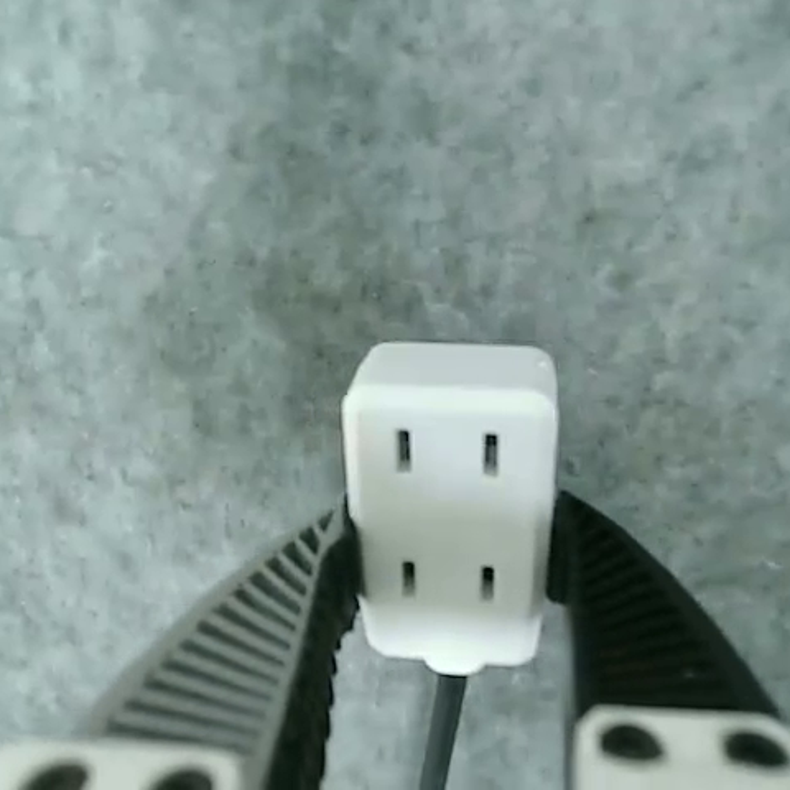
The white two-outlet socket block: how wide? Round it.
around 3 centimeters
Compute the depth of the white two-outlet socket block in camera coordinates. Round it.
around 11 centimeters
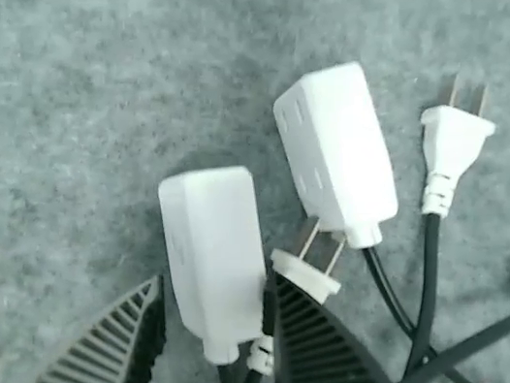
Compute the depth of the white outlet socket in camera coordinates. Round it.
around 12 centimeters
